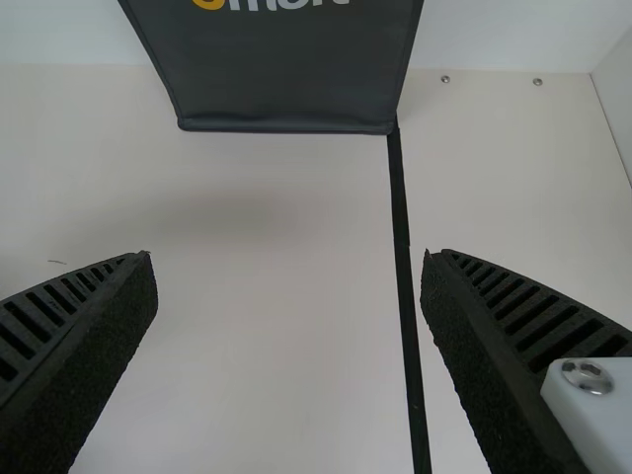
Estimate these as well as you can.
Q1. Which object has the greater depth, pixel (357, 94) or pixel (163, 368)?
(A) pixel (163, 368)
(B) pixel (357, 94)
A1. (B)

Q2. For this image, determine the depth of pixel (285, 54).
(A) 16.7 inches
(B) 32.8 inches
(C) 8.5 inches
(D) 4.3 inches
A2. (A)

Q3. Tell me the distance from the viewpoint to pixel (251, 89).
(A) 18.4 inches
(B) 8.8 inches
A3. (A)

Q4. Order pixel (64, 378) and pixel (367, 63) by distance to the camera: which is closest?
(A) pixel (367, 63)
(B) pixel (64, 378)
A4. (B)

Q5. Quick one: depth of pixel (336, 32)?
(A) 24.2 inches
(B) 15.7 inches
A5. (B)

